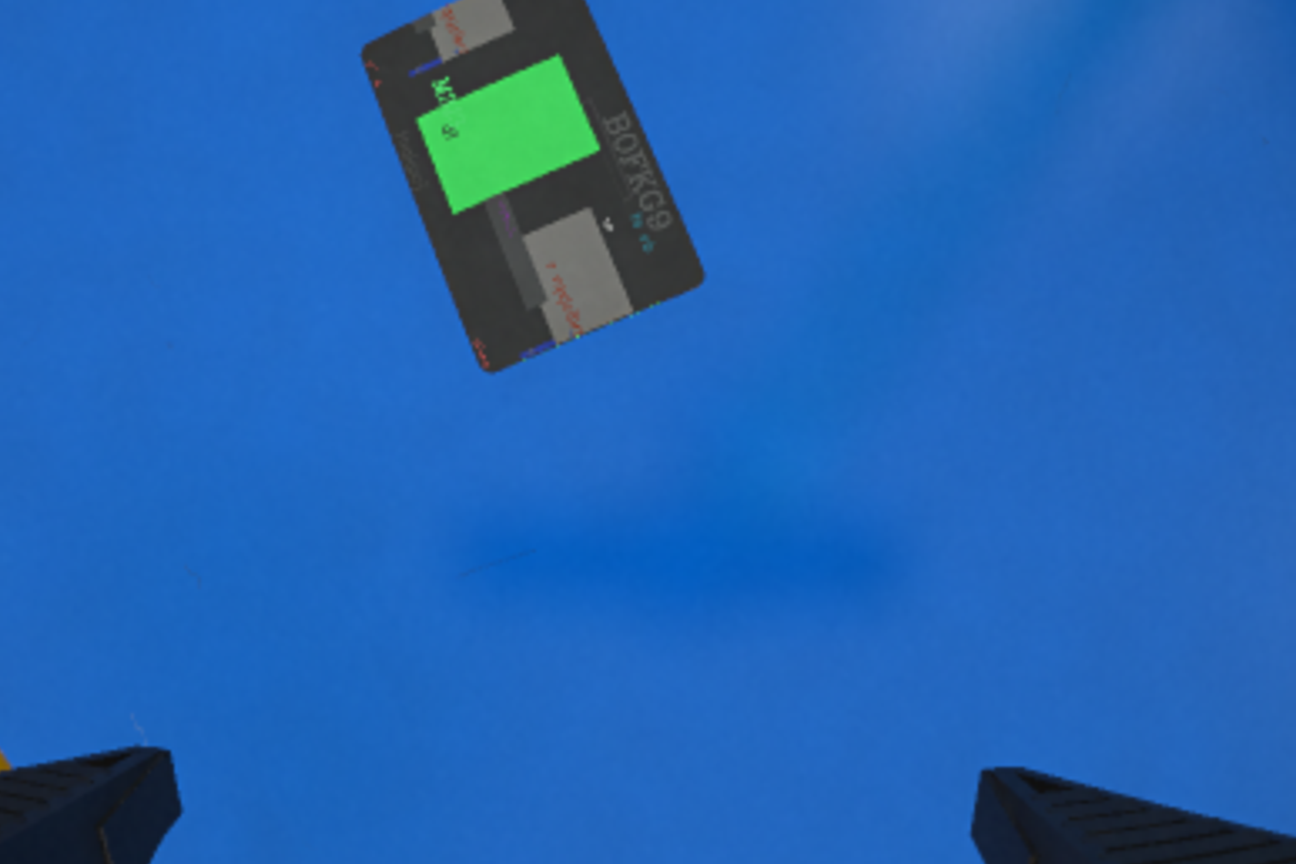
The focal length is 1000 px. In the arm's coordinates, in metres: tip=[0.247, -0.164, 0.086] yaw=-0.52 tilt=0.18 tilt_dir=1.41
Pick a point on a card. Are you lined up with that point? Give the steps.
Card: at (530, 165)
Where the gripper would land: (633, 626)
Gap right in the image ~ -0.023 m
Gap up in the image ~ 0.103 m
Image right, in the arm's axes = (cos(yaw), sin(yaw)) = (cos(-0.52), sin(-0.52)) = (0.868, -0.497)
Image up, in the arm's axes = (-sin(yaw), cos(yaw)) = (0.497, 0.868)
Move = gap right * image right + gap up * image up = -0.023 * (0.868, -0.497) + 0.103 * (0.497, 0.868) = (0.031, 0.101) m
Target = tip + move = (0.247, -0.164) + (0.031, 0.101) = (0.278, -0.063) m
Length of the move = sqrt(0.031**2 + 0.101**2) = 0.106 m
Lined up (within 0.02 m)? 0.106 >= 0.02, so no
